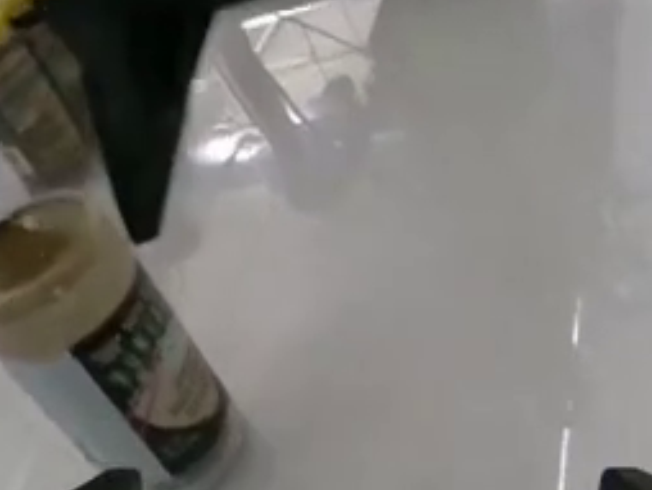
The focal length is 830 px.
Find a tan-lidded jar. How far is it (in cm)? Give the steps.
Position in the image: (52, 296)
Endpoints: (43, 410), (163, 301)
Size in pixels = sqrt((163 - 43)^2 + (410 - 301)^2) = 162 px
Physical size: about 5.3 cm
Depth = focal length * physical size / size in pixels = 830 * 5.3 / 162 = 27.2 cm
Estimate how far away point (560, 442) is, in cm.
26.5
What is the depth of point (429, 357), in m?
0.314
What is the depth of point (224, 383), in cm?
34.9
